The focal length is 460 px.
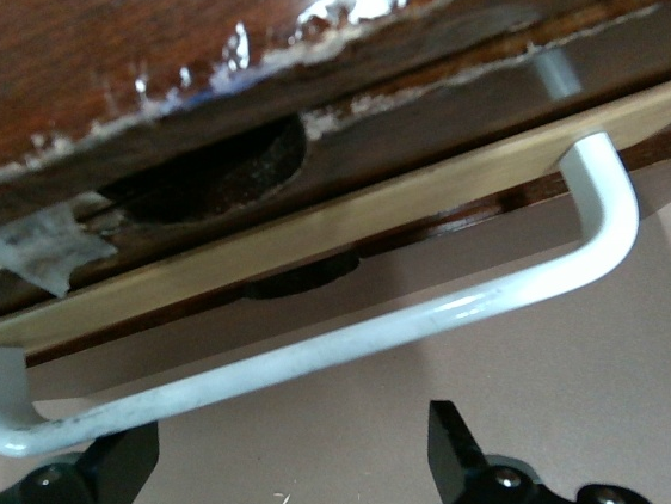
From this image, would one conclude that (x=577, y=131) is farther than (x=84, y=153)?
Yes

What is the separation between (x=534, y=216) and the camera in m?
0.171

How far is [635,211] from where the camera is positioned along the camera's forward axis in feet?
0.327

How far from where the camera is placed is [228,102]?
0.210 feet

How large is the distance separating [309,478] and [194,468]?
0.214 ft

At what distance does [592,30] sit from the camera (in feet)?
0.235

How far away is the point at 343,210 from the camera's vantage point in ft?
0.344

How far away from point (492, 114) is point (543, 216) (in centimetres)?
10.1

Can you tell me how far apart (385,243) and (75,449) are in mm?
223

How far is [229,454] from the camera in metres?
0.250

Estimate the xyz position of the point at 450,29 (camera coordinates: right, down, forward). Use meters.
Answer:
(0.016, -0.031, 0.064)

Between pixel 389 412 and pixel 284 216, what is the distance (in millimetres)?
170

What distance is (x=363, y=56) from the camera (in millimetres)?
63

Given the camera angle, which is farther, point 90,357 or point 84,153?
point 90,357

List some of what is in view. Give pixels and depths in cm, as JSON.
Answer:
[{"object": "handle", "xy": [330, 345], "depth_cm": 10.3}]

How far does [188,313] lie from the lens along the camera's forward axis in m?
0.162

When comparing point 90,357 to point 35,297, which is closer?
point 35,297

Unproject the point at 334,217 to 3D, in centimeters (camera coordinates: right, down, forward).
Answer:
(0.0, -0.8, 10.7)
